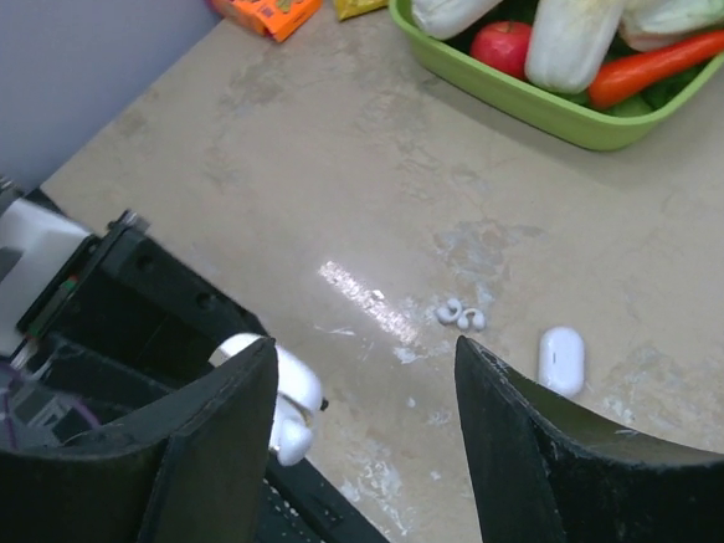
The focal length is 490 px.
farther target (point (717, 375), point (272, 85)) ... point (272, 85)
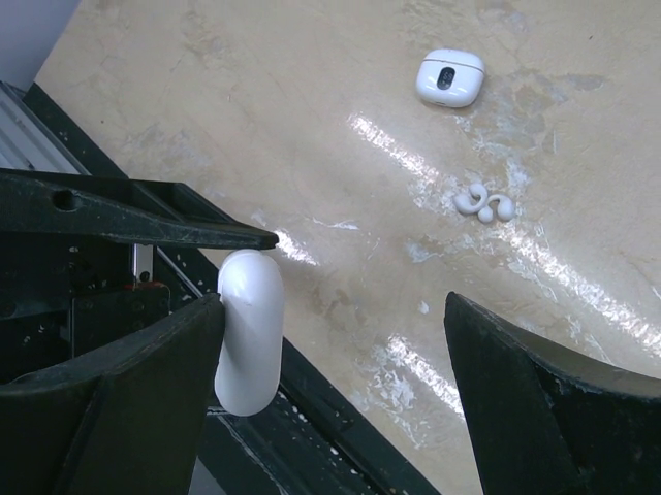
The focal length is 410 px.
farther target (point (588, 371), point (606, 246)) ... point (606, 246)
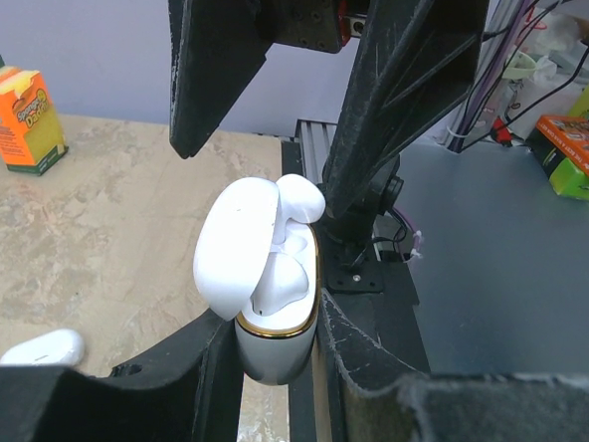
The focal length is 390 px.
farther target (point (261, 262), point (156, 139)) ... point (156, 139)
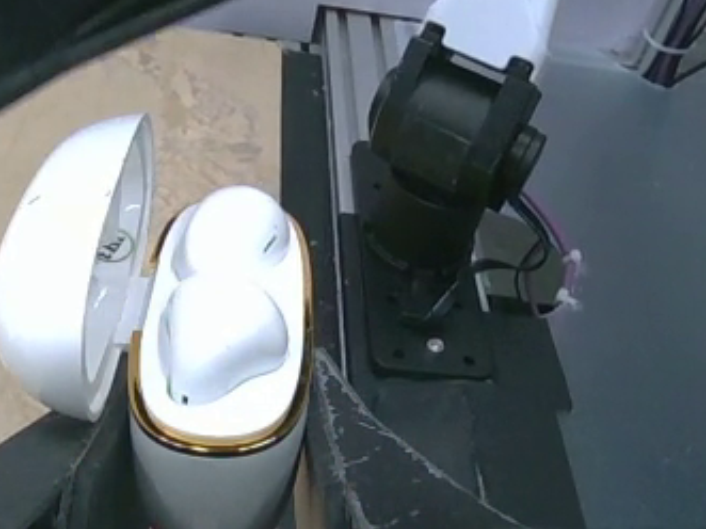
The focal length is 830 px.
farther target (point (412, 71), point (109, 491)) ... point (412, 71)
